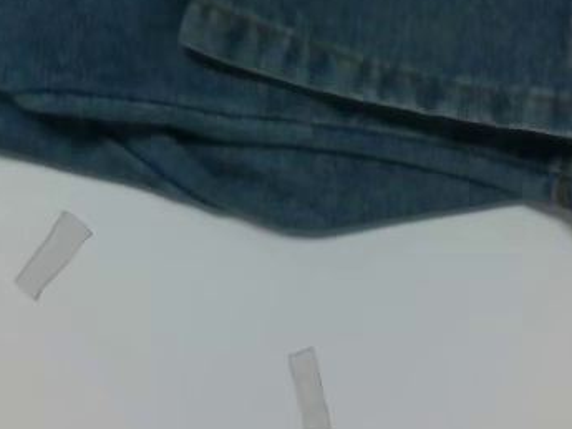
Question: How much lateral travel brings the tool tip in line with the leg hem @ [390, 86]?
Answer: Right: 4.1cm.

Question: How far should I advance the hand so its fingertips are level with the leg hem @ [390, 86]?
Answer: 20.3cm.

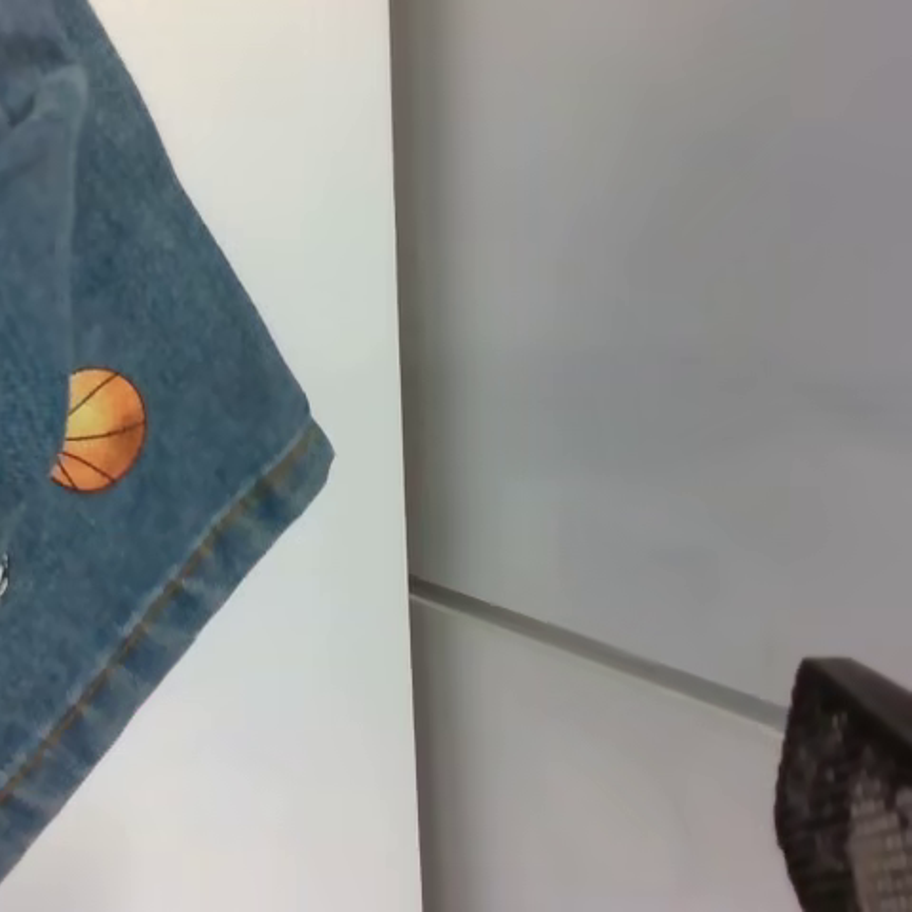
Question: How much lateral travel brings the tool tip in line with the leg hem @ [173, 572]?
Answer: Left: 3.2cm.

Question: How far should I advance the hand so its fingertips are level with the leg hem @ [173, 572]?
Answer: 12.6cm.

